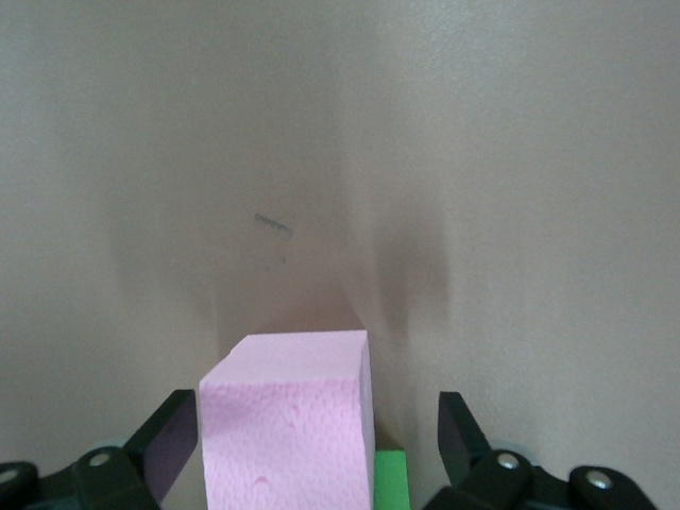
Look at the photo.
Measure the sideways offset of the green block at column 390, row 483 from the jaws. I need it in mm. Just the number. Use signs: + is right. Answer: 31
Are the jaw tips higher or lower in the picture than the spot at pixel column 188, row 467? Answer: higher
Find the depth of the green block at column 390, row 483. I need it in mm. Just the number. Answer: 183
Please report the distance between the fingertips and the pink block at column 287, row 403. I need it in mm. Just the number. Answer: 29
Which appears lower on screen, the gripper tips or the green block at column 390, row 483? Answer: the green block at column 390, row 483
